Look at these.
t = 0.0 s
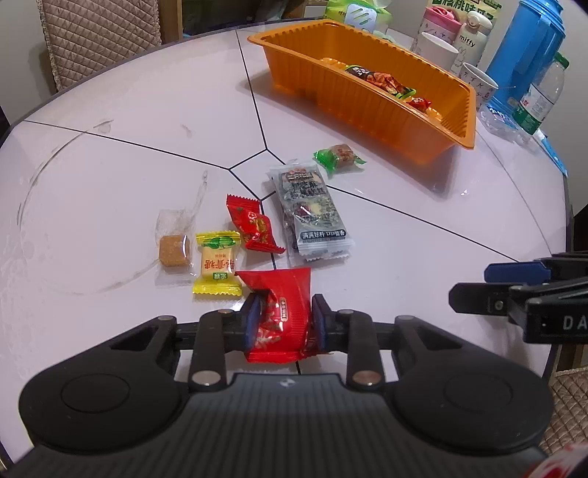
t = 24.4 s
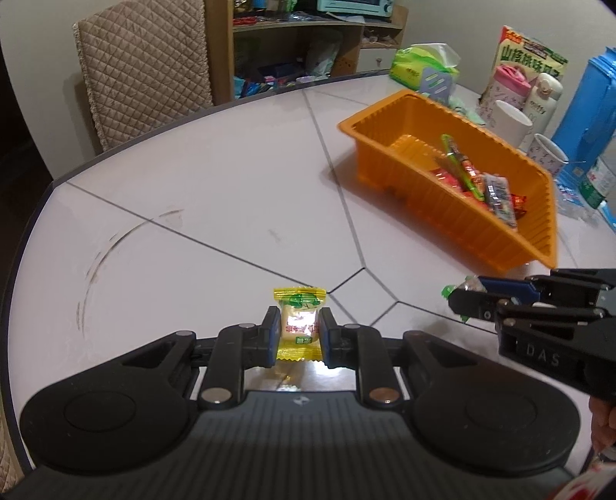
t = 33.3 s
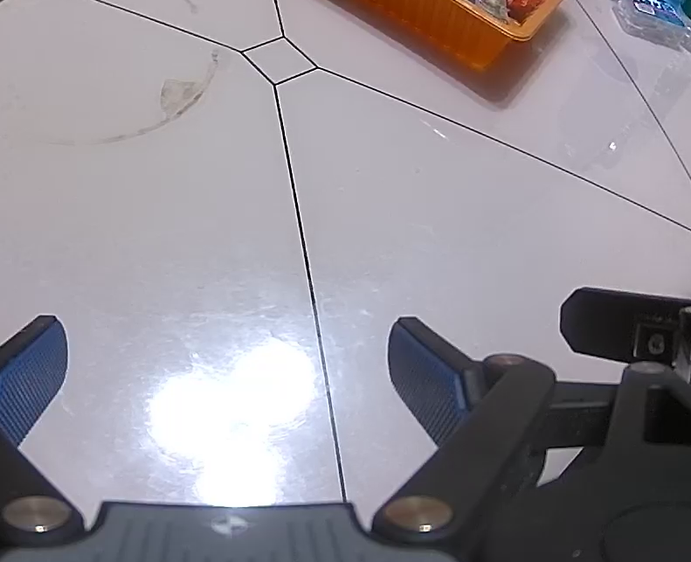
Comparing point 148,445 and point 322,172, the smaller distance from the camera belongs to point 148,445.
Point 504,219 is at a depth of 0.465 metres.
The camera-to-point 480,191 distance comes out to 0.473 metres.
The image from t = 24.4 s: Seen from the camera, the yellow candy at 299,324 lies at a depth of 0.154 metres.
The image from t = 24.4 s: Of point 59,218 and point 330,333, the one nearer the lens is point 330,333.
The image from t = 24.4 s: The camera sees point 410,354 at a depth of 0.084 metres.
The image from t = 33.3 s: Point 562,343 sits 0.419 metres from the camera.
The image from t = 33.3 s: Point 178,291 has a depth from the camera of 0.372 metres.
